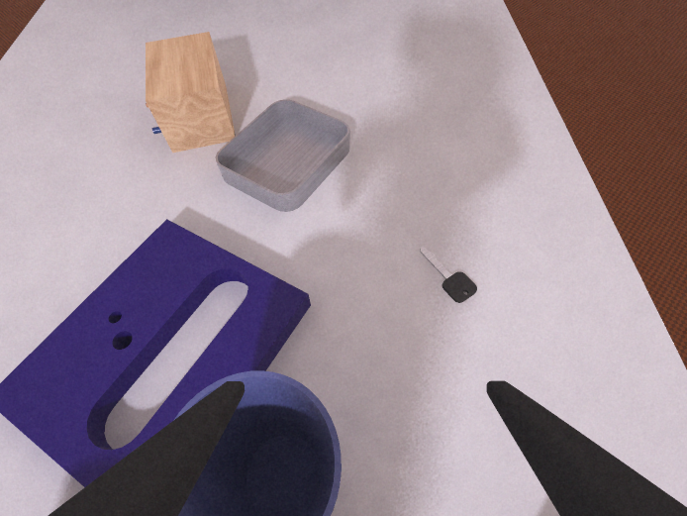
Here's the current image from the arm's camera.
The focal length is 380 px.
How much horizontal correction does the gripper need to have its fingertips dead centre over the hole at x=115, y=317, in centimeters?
18.4 centimeters.
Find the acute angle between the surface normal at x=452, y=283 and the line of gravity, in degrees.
0 deg.
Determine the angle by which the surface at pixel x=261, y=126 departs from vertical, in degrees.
1 deg.
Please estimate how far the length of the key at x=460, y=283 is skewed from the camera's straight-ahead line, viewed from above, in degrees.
32 deg.
